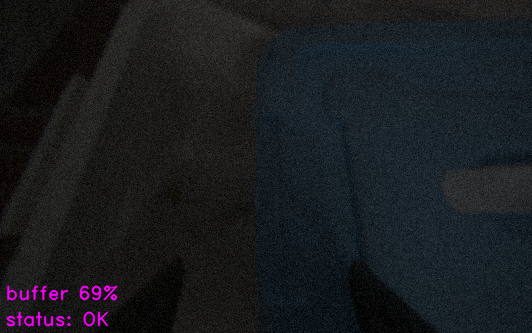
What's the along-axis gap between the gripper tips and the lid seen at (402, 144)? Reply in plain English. Ignoring sideways offset, the lid seen at (402, 144) is ahead of the fingertips along the gripper's pointing direction by 0.05 meters.
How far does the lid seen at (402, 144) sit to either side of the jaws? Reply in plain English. The TCP must translate sideways to align with the lid seen at (402, 144), by 0.09 meters to the right.
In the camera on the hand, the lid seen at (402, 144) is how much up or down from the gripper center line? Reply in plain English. The tool-frame vertical offset from the gripper line to the lid seen at (402, 144) comes out to 0.05 meters up.
